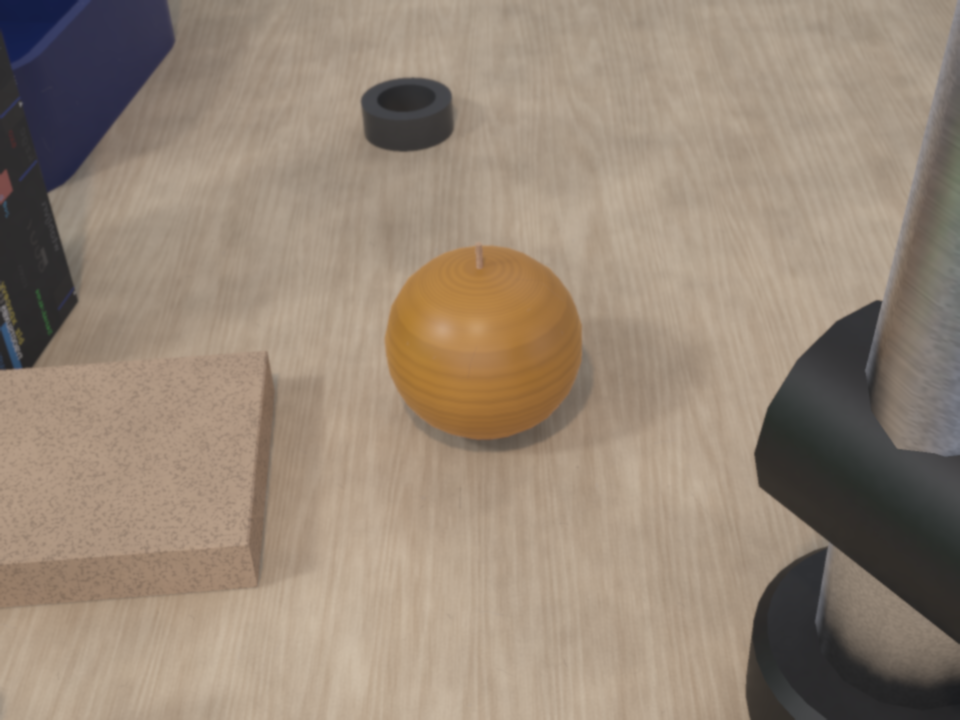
<question>Can you tell how far the surface at (x=103, y=14) is from the camera? Roughly is fine. Answer in a sentence.</question>
<answer>Relative to the camera, the surface at (x=103, y=14) sits at a depth of 29 in.</answer>
<question>farther from camera: the surface at (x=399, y=105) or the surface at (x=882, y=652)? Answer in a sentence.</question>
<answer>Of the two, the surface at (x=399, y=105) and the surface at (x=882, y=652), the farther is the surface at (x=399, y=105).</answer>
<question>Estimate depth: the surface at (x=798, y=506). Roughly is fine. Tell me briefly.</question>
<answer>The surface at (x=798, y=506) sits 14 in from the camera.</answer>
<question>Checking: how far is the surface at (x=206, y=580) from my camera right now? Roughly is fine. Answer in a sentence.</question>
<answer>The range from the camera to the surface at (x=206, y=580) is 18 in.</answer>
<question>Any idea how far the surface at (x=781, y=436) is from the surface at (x=103, y=14)? Roughly is fine. Answer in a sentence.</question>
<answer>Measured point to point, the surface at (x=781, y=436) and the surface at (x=103, y=14) are 20 in apart.</answer>
<question>What distance is there between the surface at (x=882, y=652) and the surface at (x=399, y=105)? Roughly is fine. Answer in a sentence.</question>
<answer>Between the surface at (x=882, y=652) and the surface at (x=399, y=105), the distance is 18 in.</answer>
<question>depth of the surface at (x=755, y=654)
Roughly is fine. Answer in a sentence.</question>
<answer>The distance from the camera to the surface at (x=755, y=654) is 16 in.</answer>
<question>How far is the surface at (x=206, y=580) away from the surface at (x=798, y=506)? Roughly is fine. Answer in a sentence.</question>
<answer>distance from the surface at (x=206, y=580) to the surface at (x=798, y=506) is roughly 8 in</answer>
